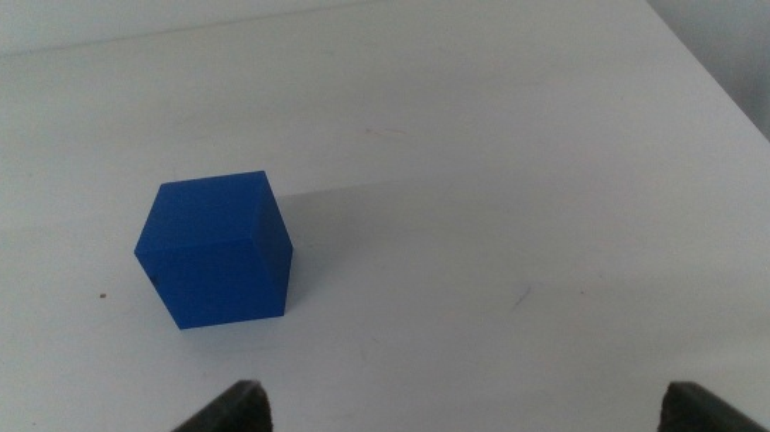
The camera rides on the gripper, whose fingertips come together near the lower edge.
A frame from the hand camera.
<question>How far would my fingertips travel in a straight line to get to the blue cube located at x=214, y=252 (mm)? Just the number.</question>
<answer>189</answer>
